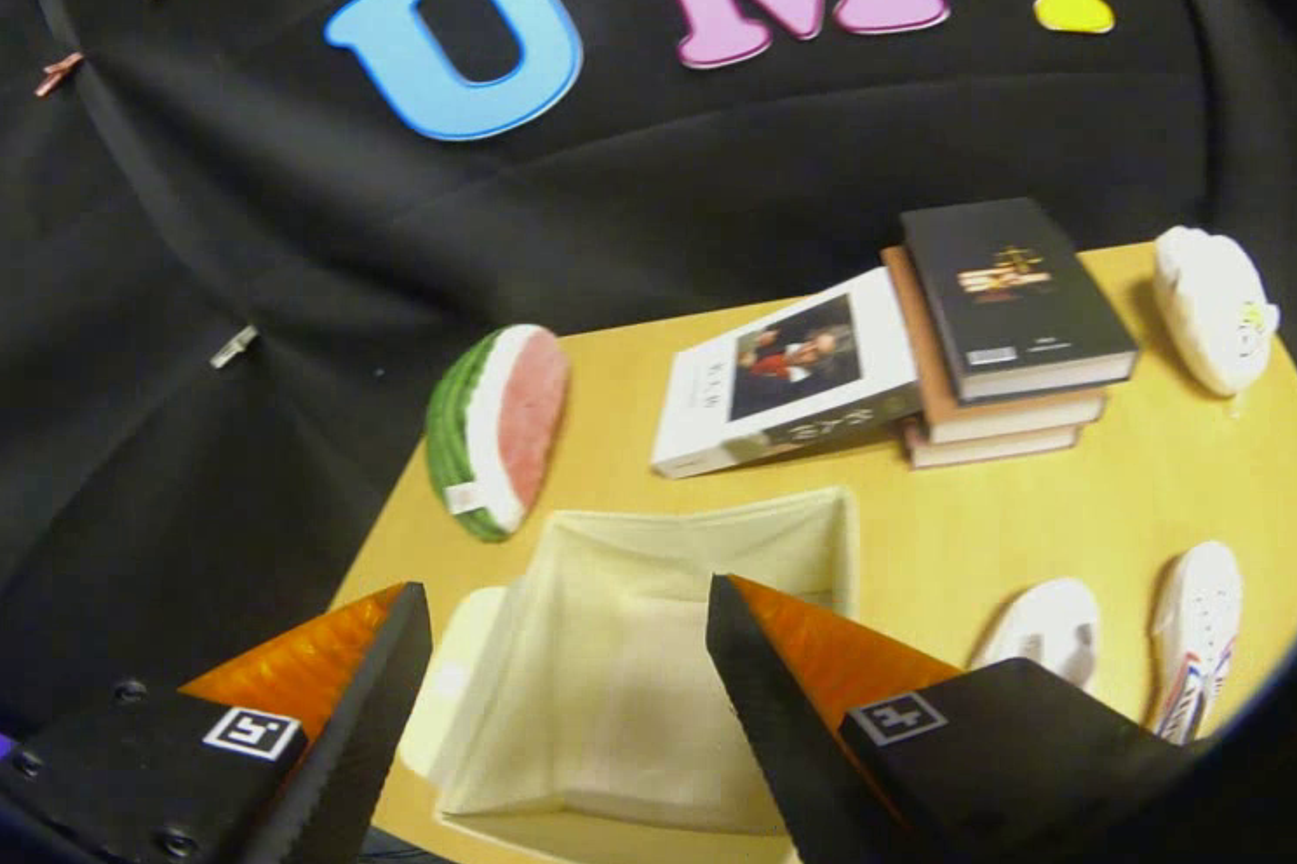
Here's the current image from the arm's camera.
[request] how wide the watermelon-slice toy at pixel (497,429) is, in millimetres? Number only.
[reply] 155
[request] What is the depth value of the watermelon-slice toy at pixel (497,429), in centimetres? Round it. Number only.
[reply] 61
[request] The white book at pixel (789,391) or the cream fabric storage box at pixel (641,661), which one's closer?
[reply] cream fabric storage box
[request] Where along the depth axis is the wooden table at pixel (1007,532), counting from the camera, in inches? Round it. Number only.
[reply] 14
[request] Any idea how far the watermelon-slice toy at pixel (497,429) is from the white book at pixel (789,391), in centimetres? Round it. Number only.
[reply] 31
